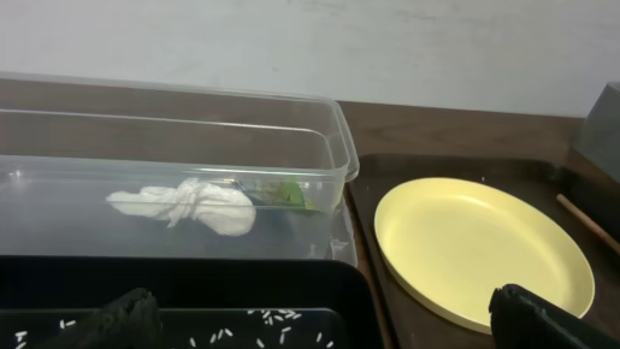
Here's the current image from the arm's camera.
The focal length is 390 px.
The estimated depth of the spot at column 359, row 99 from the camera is 61.9 centimetres.
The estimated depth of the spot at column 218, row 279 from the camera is 26.7 centimetres.
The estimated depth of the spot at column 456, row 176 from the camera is 45.4 centimetres.
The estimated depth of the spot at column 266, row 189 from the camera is 25.9 centimetres.
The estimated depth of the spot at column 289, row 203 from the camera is 26.9 centimetres.
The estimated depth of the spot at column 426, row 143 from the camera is 52.6 centimetres.
